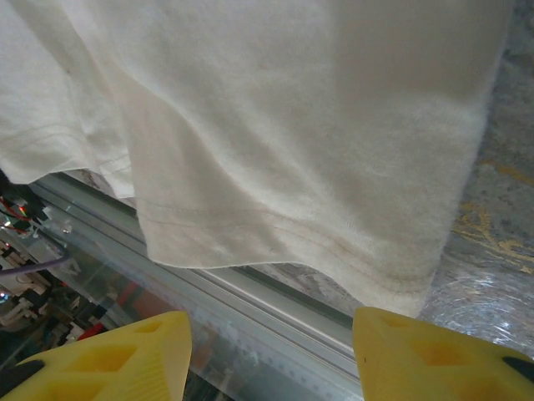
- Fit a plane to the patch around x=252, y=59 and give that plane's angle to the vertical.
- 89 deg
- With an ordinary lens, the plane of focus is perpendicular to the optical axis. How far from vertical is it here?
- 34 deg
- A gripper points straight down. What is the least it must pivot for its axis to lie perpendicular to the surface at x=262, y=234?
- 29 deg
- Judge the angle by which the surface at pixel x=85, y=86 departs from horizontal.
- 3 deg
